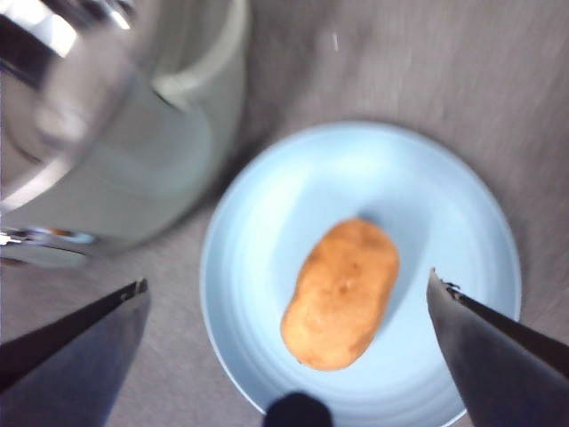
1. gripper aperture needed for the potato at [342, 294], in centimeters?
5.4 centimeters
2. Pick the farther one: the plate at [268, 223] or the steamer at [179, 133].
the plate
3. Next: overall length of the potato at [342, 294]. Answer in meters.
0.094 meters
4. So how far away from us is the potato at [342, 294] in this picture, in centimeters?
22.8 centimeters
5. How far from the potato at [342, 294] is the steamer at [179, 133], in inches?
5.1 inches
